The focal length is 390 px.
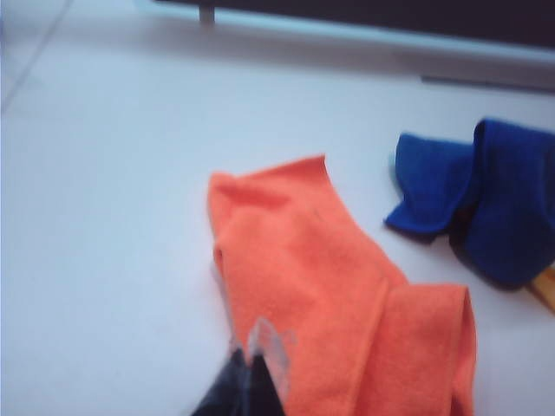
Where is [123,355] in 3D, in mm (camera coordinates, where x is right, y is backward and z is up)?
(-100, -245, -91)

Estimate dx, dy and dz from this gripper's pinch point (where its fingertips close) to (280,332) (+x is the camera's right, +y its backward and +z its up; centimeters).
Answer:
(0.6, -15.9, -4.2)

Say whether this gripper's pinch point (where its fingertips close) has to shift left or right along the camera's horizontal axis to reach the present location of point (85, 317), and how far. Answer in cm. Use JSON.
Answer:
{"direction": "left", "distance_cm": 12.1}

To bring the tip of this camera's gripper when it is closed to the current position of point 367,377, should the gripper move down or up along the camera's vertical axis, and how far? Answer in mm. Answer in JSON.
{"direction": "down", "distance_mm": 59}

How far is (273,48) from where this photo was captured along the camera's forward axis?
0.60m

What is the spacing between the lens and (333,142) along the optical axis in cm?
44.9

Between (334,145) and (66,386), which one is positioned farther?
(334,145)

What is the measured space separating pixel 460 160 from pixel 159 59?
1.292 feet

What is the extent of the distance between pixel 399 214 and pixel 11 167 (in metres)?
0.35

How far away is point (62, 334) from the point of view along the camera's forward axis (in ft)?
0.82

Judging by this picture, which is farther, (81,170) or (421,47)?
(421,47)

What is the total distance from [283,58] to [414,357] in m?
0.48

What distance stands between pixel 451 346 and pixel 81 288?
0.793ft

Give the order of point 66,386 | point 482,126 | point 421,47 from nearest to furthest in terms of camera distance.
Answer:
point 66,386 → point 482,126 → point 421,47

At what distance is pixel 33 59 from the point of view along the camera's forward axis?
0.47 m

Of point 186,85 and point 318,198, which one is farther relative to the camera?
point 186,85

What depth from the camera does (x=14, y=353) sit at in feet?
0.78

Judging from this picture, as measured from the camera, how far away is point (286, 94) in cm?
51.0

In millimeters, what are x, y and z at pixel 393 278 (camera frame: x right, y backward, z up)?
(81, -296, -52)

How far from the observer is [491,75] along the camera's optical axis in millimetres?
659

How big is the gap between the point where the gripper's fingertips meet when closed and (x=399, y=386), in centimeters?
15.9

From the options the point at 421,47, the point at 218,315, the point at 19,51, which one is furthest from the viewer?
the point at 421,47

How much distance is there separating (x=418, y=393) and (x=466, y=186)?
0.581ft

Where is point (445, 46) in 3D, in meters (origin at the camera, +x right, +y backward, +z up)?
(0.293, -0.723, 0.298)

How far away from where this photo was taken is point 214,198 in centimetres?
33.5

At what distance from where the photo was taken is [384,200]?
0.39m

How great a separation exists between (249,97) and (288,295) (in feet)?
0.99
